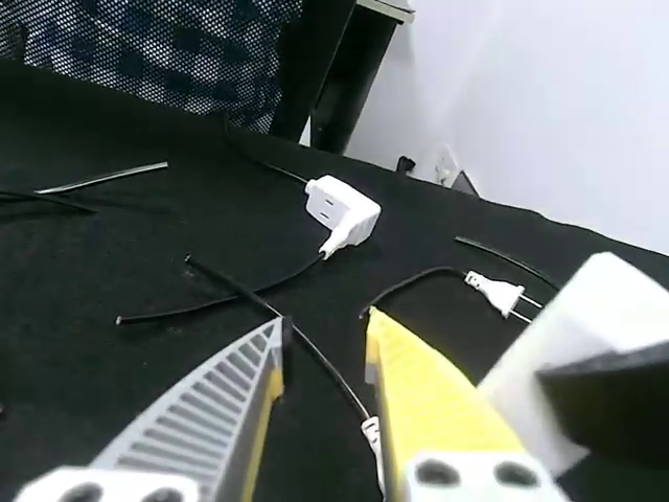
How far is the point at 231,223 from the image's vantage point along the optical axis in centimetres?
29.8

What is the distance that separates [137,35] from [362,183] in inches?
9.35

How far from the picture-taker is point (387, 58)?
1.550 meters

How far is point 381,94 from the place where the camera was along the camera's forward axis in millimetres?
1612

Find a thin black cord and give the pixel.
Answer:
(314, 350)

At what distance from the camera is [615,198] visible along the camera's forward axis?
0.929 meters

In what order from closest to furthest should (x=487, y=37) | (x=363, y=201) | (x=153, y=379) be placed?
(x=153, y=379)
(x=363, y=201)
(x=487, y=37)

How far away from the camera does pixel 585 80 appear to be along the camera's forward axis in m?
1.045

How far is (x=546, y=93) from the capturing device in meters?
1.160

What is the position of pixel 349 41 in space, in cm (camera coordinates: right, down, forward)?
(7.7, -62.4, 145.5)

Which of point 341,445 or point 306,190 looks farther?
point 306,190

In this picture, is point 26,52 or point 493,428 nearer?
point 493,428

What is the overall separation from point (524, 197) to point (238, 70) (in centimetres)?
91.7

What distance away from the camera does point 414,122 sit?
1.644m

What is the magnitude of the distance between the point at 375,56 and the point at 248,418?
153.2 cm

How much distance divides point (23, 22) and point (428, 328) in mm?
424

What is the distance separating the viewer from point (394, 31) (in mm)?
1456

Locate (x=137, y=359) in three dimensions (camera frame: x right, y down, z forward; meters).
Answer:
(-0.081, 0.049, 0.205)
